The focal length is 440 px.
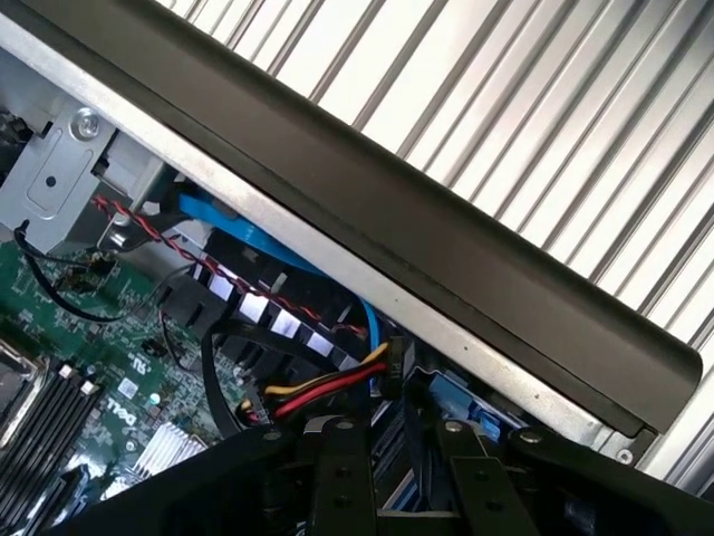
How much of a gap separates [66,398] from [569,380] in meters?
0.349

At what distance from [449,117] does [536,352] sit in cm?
22.6

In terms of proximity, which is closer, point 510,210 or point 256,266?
point 256,266

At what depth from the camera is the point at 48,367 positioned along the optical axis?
0.334 meters

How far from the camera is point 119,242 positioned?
0.578 ft

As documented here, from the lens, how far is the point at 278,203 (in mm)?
158

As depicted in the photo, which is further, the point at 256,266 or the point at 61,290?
the point at 61,290

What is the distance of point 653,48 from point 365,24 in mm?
203

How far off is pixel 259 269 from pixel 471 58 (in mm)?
224

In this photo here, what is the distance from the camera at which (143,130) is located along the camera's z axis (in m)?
0.164

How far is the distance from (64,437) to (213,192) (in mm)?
285

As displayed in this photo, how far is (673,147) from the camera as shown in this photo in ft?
0.991

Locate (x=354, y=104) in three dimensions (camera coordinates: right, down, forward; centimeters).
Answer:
(-0.2, -12.7, 33.1)

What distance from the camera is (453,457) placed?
0.306 feet

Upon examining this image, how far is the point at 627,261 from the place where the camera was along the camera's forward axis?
30.9 centimetres

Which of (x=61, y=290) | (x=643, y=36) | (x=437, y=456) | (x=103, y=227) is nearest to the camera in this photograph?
(x=437, y=456)

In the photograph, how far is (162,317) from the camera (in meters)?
0.303

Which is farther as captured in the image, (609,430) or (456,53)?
(456,53)

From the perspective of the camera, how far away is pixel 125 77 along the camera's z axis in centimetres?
16.4

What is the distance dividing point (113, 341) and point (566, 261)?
0.340m

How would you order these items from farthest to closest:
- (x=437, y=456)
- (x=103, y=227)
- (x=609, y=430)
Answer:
(x=103, y=227) → (x=609, y=430) → (x=437, y=456)

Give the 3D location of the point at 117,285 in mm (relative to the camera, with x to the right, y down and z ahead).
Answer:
(-180, 9, 328)

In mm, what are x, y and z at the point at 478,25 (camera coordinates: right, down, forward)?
(88, -179, 314)
